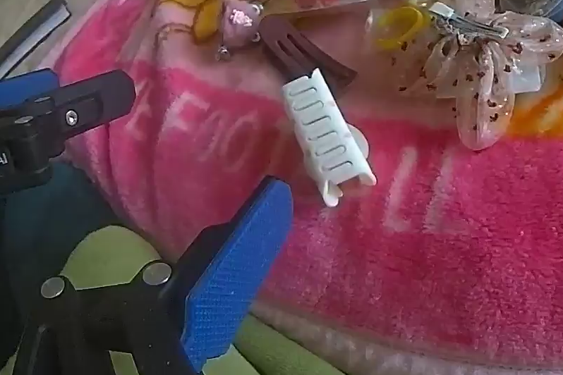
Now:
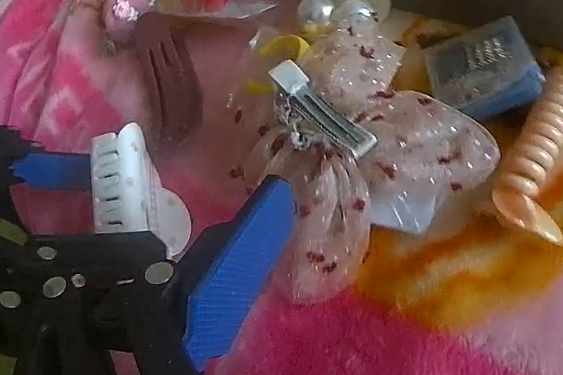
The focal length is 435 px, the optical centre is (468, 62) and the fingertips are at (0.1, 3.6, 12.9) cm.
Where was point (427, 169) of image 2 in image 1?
[536, 46]
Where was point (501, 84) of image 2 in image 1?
[555, 3]
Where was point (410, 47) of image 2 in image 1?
out of view
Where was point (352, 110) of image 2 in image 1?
[485, 22]
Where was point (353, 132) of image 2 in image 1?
[494, 29]
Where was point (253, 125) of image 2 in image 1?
[421, 46]
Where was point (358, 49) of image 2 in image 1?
out of view
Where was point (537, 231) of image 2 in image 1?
out of view
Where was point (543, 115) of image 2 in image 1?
out of view
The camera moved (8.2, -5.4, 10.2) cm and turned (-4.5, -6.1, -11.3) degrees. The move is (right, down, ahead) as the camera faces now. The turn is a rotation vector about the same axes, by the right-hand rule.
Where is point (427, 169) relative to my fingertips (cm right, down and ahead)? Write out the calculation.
Same point in image 1: (536, 46)
Lens distortion: small
With the camera's turn undone = (536, 46) rotated by (4.5, 6.1, 11.3) degrees = (590, 30)
Parallax in x = 590 - 427 = 163 px
Pixels from centre = 590 - 468 = 122 px
Depth = (focal length * move right - pixels from centre * move ahead) / parallax = (435 * 8.2 - 122 * 10.2) / 163 = (3567 - 1244.4) / 163 = 2322.6 / 163 = 14.2 cm
Right of the camera = (x - centre x) * depth / focal length = (427 - 468) * 14.2 / 435 = -1.3 cm
Down from the camera = (y - centre y) * depth / focal length = (169 - 62) * 14.2 / 435 = 3.5 cm
Offset = (right, down, depth) - fingertips = (-1.3, 3.5, 14.2) - (0.1, 3.6, 12.9) = (-1.4, -0.1, 1.3) cm
Would the fingertips close on that exact spot? maybe
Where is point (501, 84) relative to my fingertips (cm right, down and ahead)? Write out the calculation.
Same point in image 1: (555, 3)
Lens distortion: small
With the camera's turn undone = (555, 3) rotated by (4.5, 6.1, 11.3) degrees = (619, -11)
Parallax in x = 619 - 501 = 118 px
Pixels from centre = 619 - 468 = 151 px
Depth = (focal length * move right - pixels from centre * move ahead) / parallax = (435 * 8.2 - 151 * 10.2) / 118 = (3567 - 1540.2) / 118 = 2026.8 / 118 = 17.2 cm
Right of the camera = (x - centre x) * depth / focal length = (501 - 468) * 17.2 / 435 = 1.3 cm
Down from the camera = (y - centre y) * depth / focal length = (84 - 62) * 17.2 / 435 = 0.9 cm
Offset = (right, down, depth) - fingertips = (1.3, 0.9, 17.2) - (0.1, 3.6, 12.9) = (1.2, -2.7, 4.3) cm
Would the fingertips close on that exact spot? no
